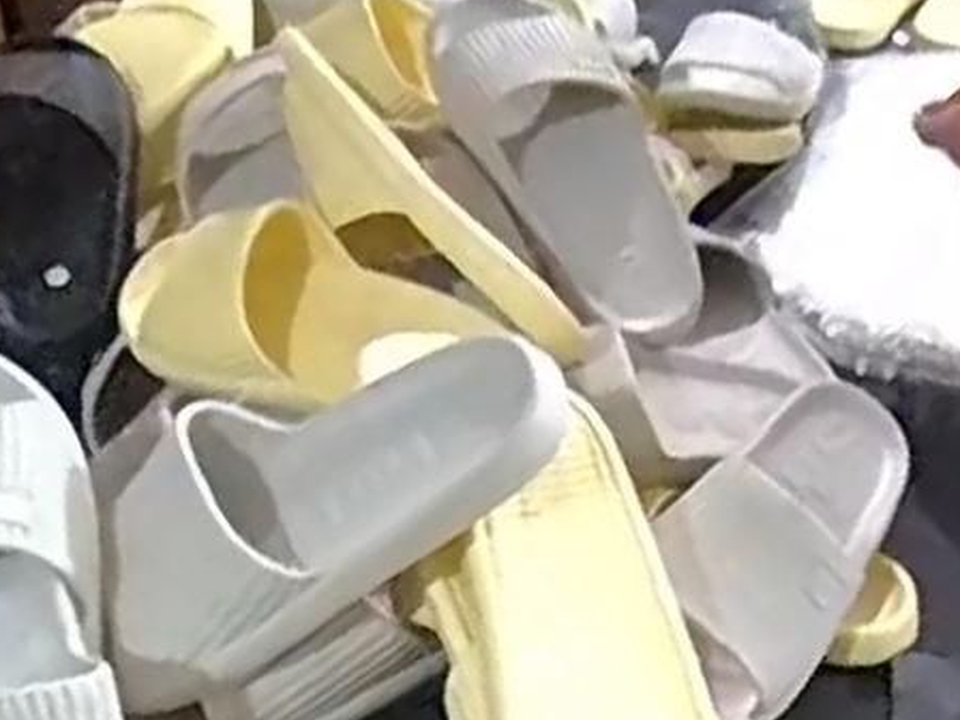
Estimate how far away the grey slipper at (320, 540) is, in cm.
63.3
